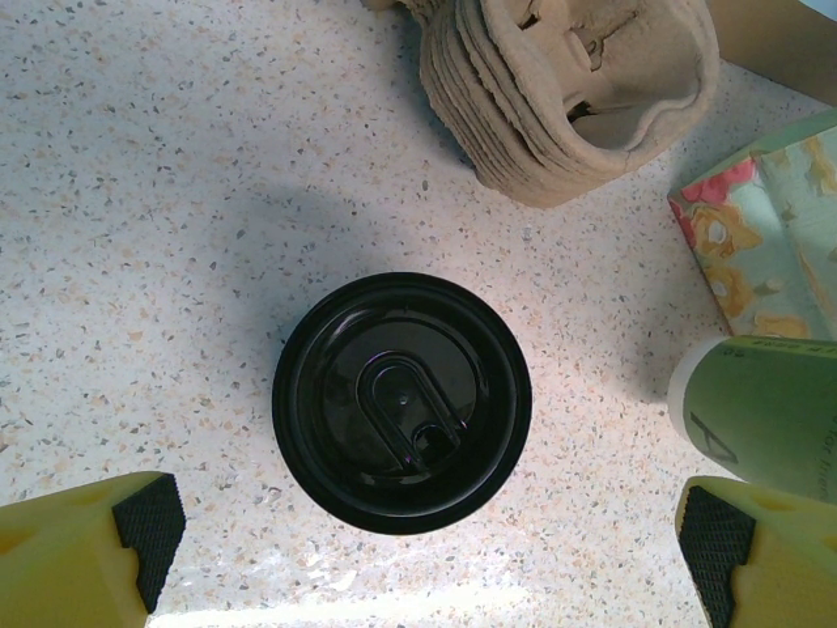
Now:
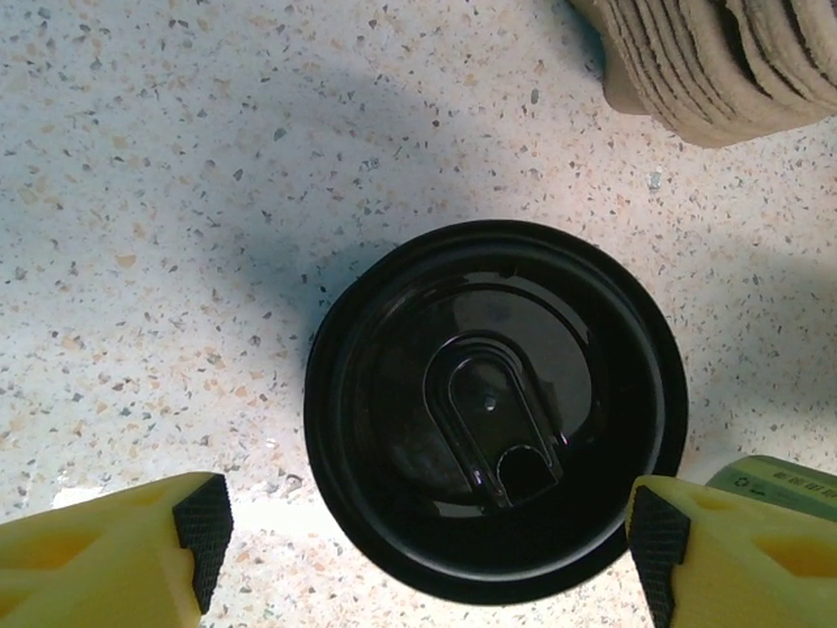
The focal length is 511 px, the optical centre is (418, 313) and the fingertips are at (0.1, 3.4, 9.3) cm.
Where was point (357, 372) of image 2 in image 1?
[309, 389]
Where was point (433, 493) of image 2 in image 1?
[373, 470]
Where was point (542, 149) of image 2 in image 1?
[436, 222]
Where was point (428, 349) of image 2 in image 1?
[356, 367]
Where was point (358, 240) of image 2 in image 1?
[306, 302]
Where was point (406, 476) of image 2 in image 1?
[352, 460]
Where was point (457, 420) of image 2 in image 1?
[381, 414]
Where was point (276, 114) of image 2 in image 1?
[237, 220]
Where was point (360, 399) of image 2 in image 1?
[313, 409]
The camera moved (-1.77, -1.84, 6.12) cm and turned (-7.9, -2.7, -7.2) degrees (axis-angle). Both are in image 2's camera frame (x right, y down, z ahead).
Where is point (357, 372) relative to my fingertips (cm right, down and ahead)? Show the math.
In image 1: (309, 389)
Lens distortion: small
Without the rotation = (309, 389) rotated by (7.9, 2.7, 7.2) degrees = (331, 305)
Shift in y = 305 - 372 = -67 px
Pixels from centre = 305 - 313 = -8 px
Depth = (focal length · move down - pixels from centre · move ahead) / shift = (511 · (-1.84) - (-8) · 6.12) / (-67) = (-940.24 - (-48.96)) / (-67) = -891.28 / (-67) = 13.3 cm
Right of the camera = (x - centre x) · depth / focal length = (357 - 418) · 13.3 / 511 = -1.6 cm
Down from the camera = (y - centre y) · depth / focal length = (372 - 313) · 13.3 / 511 = 1.5 cm
Offset = (right, down, depth) - fingertips = (-1.6, 1.5, 13.3) - (0.1, 3.4, 9.3) = (-1.7, -1.9, 4.0) cm
Between the fingers? no
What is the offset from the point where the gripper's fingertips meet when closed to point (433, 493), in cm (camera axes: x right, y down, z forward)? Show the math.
In image 1: (373, 470)
Lens distortion: small
Without the rotation = (373, 470) rotated by (7.9, 2.7, 7.2) degrees = (384, 390)
Shift in y = 390 - 493 = -103 px
Pixels from centre = 390 - 313 = 77 px
Depth = (focal length · move down - pixels from centre · move ahead) / shift = (511 · (-1.84) - 77 · 6.12) / (-103) = (-940.24 - 471.24) / (-103) = -1411.48 / (-103) = 13.7 cm
Right of the camera = (x - centre x) · depth / focal length = (433 - 418) · 13.7 / 511 = 0.4 cm
Down from the camera = (y - centre y) · depth / focal length = (493 - 313) · 13.7 / 511 = 4.8 cm
Offset = (right, down, depth) - fingertips = (0.4, 4.8, 13.7) - (0.1, 3.4, 9.3) = (0.3, 1.4, 4.4) cm
Between the fingers? no
